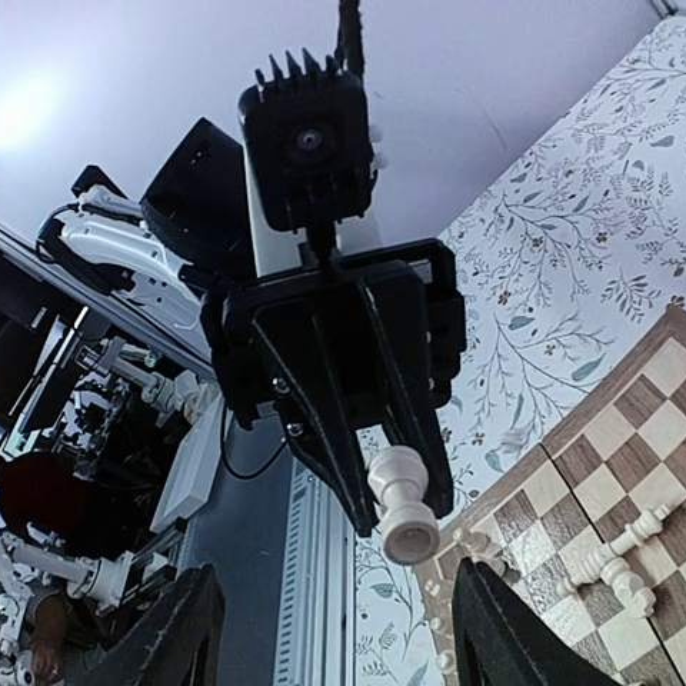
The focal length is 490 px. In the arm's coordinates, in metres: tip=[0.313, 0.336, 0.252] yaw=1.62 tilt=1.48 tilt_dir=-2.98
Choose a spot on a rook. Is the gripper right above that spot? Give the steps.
Rook: at (398, 500)
Where the gripper would land: (655, 668)
Offset right in the image: about 0.013 m (as if seen from straight overhead; perspective puts the point's pixel left of the landing spot)
Offset up in the image: about 0.021 m
Image right, in the arm's axes = (cos(yaw), sin(yaw)) = (cos(1.62), sin(1.62)) = (-0.049, 0.999)
Image up, in the arm's axes = (-sin(yaw), cos(yaw)) = (-0.999, -0.049)
Move = offset right * image right + offset up * image up = 0.013 * (-0.049, 0.999) + 0.021 * (-0.999, -0.049) = (-0.022, 0.012) m
Goal = tip + move = (0.313, 0.336) + (-0.022, 0.012) = (0.291, 0.348) m
Distance to move = sqrt((-0.022)^2 + 0.012^2) = 0.025 m
Lined up (within 0.02 m)? 0.025 >= 0.02, so no
